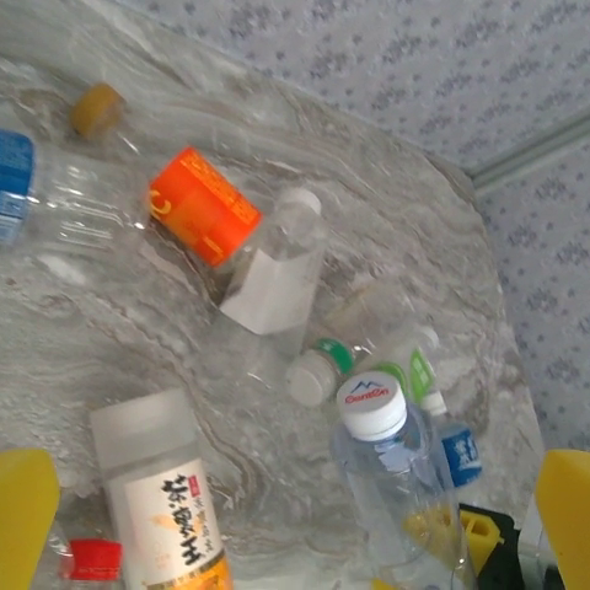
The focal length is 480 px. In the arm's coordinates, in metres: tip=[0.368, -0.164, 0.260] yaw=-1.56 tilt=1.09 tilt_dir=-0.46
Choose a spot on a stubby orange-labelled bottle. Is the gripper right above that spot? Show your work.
Stubby orange-labelled bottle: at (203, 207)
Going straight down, the gripper lands at: (4, 512)
Gap right in the picture ~ 0.069 m
Gap up in the picture ~ 0.201 m
Picture right, in the arm's axes = (cos(yaw), sin(yaw)) = (cos(-1.56), sin(-1.56)) = (0.011, -1.000)
Picture up, in the arm's axes = (-sin(yaw), cos(yaw)) = (1.000, 0.011)
Move = gap right * picture right + gap up * picture up = 0.069 * (0.011, -1.000) + 0.201 * (1.000, 0.011) = (0.202, -0.067) m
Target = tip + move = (0.368, -0.164) + (0.202, -0.067) = (0.570, -0.231) m
Distance to move = sqrt(0.202**2 + (-0.067)**2) = 0.213 m
Lined up (within 0.02 m)? 0.213 >= 0.02, so no
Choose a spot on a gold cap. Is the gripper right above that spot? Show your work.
Gold cap: at (96, 108)
Going straight down, the gripper lands at: (4, 512)
Gap right in the picture ~ -0.013 m, ignoring height (the point only appears right of the landing spot because of the viewpoint)
Gap up in the picture ~ 0.252 m
Picture right, in the arm's axes = (cos(yaw), sin(yaw)) = (cos(-1.56), sin(-1.56)) = (0.011, -1.000)
Picture up, in the arm's axes = (-sin(yaw), cos(yaw)) = (1.000, 0.011)
Move = gap right * picture right + gap up * picture up = -0.013 * (0.011, -1.000) + 0.252 * (1.000, 0.011) = (0.252, 0.016) m
Target = tip + move = (0.368, -0.164) + (0.252, 0.016) = (0.620, -0.148) m
Distance to move = sqrt(0.252**2 + 0.016**2) = 0.253 m
Lined up (within 0.02 m)? 0.253 >= 0.02, so no
